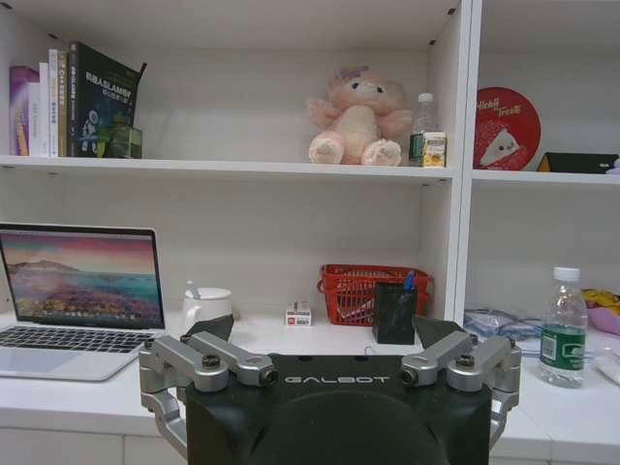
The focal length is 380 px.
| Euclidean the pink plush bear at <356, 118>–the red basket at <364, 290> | 383 mm |
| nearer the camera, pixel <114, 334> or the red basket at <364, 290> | pixel <114, 334> |
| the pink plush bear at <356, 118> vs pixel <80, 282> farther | the pink plush bear at <356, 118> |
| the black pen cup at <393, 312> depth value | 725 mm |
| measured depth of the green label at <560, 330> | 556 mm |
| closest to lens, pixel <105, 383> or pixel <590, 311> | pixel <105, 383> |
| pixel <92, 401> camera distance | 473 mm |
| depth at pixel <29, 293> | 718 mm |
